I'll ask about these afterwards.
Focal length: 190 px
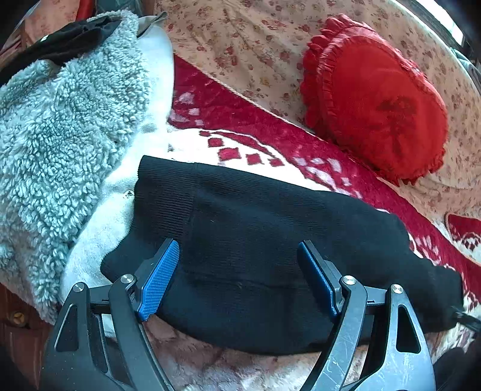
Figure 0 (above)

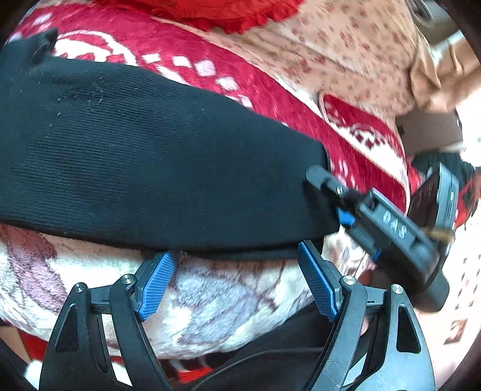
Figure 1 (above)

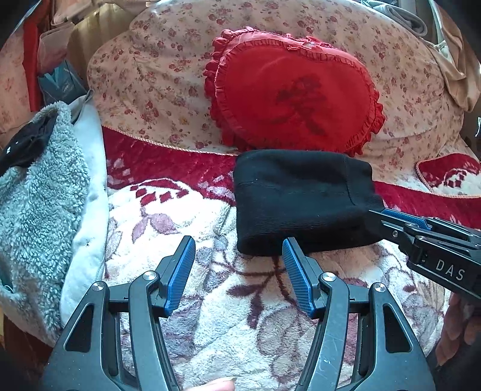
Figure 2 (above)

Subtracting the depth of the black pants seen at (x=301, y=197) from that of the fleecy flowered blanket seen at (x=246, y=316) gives -4.5 cm.
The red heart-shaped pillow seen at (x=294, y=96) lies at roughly 31.5 cm from the camera.
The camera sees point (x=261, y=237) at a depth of 17.1 cm.
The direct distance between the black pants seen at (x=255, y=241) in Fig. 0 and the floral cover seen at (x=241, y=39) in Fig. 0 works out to 47.3 cm.
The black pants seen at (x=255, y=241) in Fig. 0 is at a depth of 13.1 cm.
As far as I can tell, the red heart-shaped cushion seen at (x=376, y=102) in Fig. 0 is 24.1 cm from the camera.
